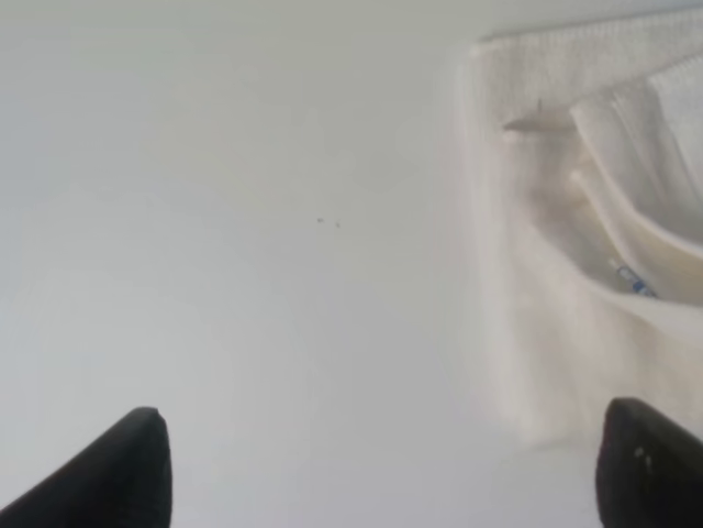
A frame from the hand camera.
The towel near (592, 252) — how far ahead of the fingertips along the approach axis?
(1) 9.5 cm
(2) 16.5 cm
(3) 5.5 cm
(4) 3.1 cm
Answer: (2) 16.5 cm
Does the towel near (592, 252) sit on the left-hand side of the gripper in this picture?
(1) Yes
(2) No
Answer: (2) No
